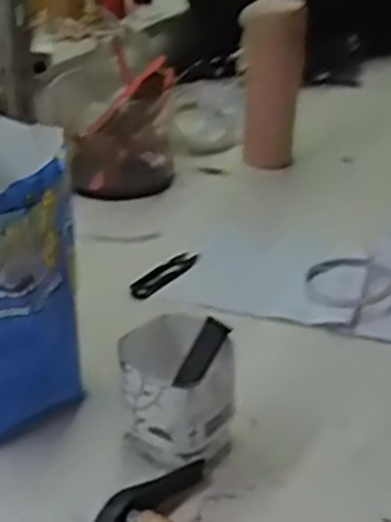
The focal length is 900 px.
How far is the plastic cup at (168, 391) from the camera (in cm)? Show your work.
Edge pixels: (174, 314), (174, 468)
Actual size ≈ 11.3 cm
Size in pixels = 468 - 314 = 154 px
Distance = focal length * actual size / size in pixels = 900 * 11.3 / 154 = 66.0 cm
